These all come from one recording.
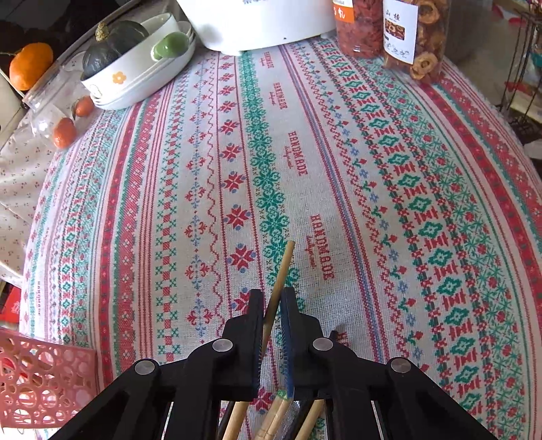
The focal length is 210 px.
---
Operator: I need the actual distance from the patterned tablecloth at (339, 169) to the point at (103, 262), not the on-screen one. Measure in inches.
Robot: 8.0 in
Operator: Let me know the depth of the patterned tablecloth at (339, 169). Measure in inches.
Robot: 6.3 in
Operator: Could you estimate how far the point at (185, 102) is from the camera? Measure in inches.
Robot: 9.3 in
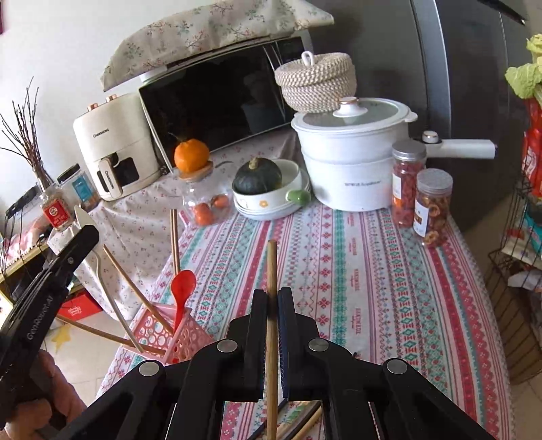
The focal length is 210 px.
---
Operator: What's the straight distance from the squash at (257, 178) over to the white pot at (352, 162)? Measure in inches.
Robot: 7.7 in
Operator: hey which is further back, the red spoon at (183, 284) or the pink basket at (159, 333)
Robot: The pink basket
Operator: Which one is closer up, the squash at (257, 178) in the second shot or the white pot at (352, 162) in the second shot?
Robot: The white pot
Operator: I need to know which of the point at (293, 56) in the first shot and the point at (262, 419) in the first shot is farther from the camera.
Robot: The point at (293, 56) in the first shot
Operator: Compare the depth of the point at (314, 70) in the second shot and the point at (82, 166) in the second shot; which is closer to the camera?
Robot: The point at (314, 70) in the second shot
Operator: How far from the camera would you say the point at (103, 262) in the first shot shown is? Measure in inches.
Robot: 7.1 in
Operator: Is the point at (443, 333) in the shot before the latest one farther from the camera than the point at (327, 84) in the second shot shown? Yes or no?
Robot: No
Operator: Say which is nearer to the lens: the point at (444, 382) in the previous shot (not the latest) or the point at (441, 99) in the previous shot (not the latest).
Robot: The point at (444, 382) in the previous shot (not the latest)
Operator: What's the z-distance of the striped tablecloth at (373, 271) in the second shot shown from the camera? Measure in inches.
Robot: 14.4 in
